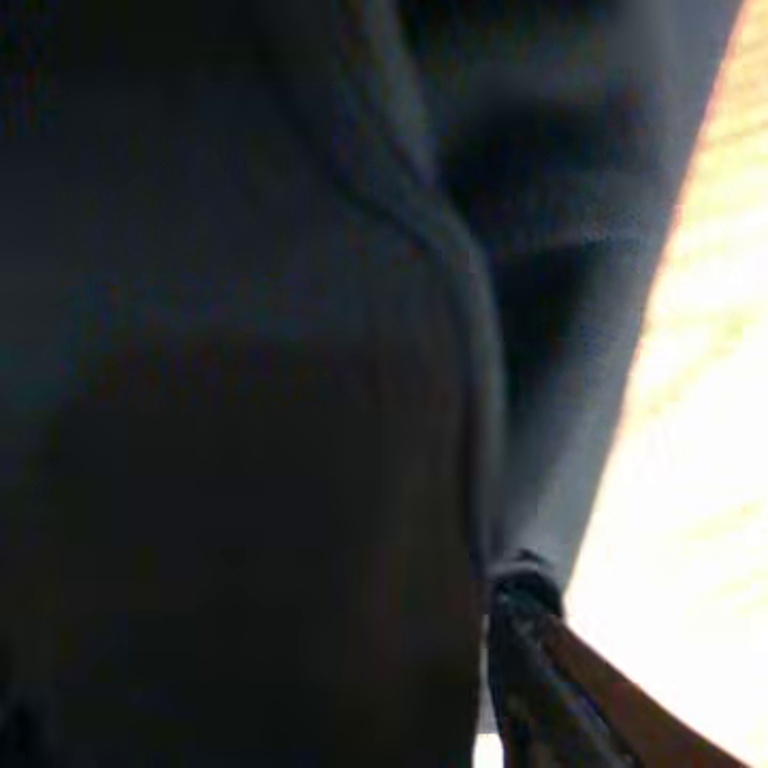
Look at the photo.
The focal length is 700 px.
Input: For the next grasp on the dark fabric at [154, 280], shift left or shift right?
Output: left
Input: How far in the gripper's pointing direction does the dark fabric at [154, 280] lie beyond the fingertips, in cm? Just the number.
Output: 4.9
